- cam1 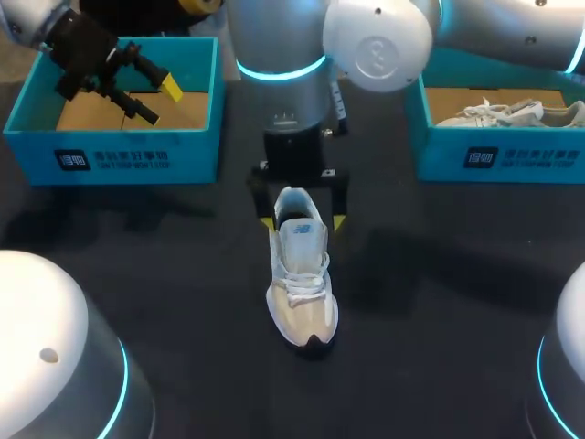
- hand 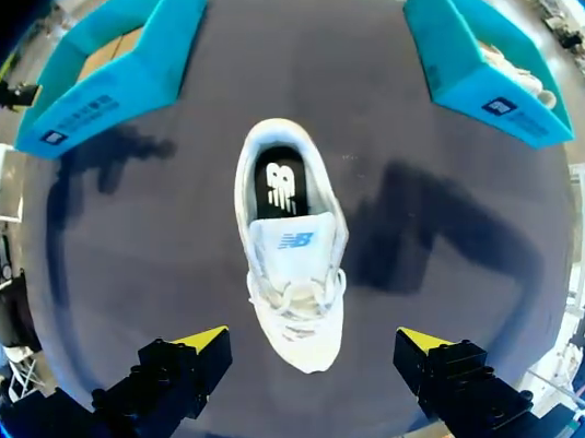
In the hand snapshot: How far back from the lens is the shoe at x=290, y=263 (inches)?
Approximately 7.3 in.
